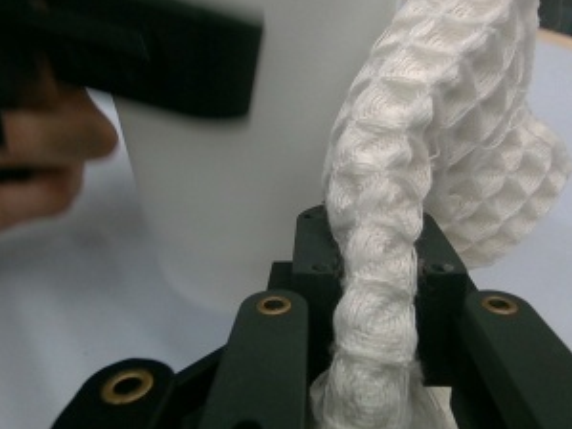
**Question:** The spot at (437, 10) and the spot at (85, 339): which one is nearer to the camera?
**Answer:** The spot at (437, 10)

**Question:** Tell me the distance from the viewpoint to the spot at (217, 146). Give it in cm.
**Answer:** 13.3cm

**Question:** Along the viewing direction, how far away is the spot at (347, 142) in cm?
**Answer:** 8.3cm

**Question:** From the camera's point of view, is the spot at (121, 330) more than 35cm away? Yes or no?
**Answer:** No

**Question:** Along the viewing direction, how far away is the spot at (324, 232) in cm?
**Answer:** 9.6cm

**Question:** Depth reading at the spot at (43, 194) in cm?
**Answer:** 16.3cm

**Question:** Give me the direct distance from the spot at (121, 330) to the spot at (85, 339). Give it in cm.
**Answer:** 1.4cm

